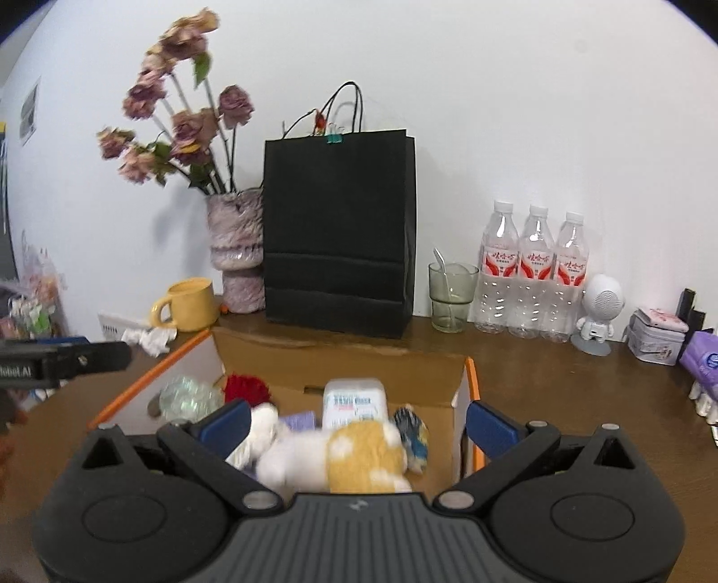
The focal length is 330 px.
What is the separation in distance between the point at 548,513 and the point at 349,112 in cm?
63.8

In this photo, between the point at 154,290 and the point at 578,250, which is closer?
the point at 578,250

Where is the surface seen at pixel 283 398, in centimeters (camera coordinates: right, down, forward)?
(-9.5, 9.3, 40.0)

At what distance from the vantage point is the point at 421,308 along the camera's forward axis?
2.053ft

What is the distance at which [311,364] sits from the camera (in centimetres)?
39.4

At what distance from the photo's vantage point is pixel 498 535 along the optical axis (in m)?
0.04

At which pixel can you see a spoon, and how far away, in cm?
[446,282], 51.9 cm

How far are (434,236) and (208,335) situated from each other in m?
0.41

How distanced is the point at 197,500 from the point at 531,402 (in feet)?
1.36

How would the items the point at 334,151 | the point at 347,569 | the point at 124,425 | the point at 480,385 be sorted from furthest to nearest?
1. the point at 334,151
2. the point at 480,385
3. the point at 124,425
4. the point at 347,569

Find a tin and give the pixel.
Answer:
(655, 337)

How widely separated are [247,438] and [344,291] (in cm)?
32.9

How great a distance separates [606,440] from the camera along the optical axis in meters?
0.07

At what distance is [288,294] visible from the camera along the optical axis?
57.7 cm

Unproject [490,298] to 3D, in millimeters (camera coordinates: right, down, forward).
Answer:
(220, -42, 536)

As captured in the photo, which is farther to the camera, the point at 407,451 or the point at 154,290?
the point at 154,290

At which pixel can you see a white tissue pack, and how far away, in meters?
[355, 399], 0.324 meters

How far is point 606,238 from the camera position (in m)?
0.46

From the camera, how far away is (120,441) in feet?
0.22

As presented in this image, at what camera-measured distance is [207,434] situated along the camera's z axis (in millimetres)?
96

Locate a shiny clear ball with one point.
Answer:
(189, 397)
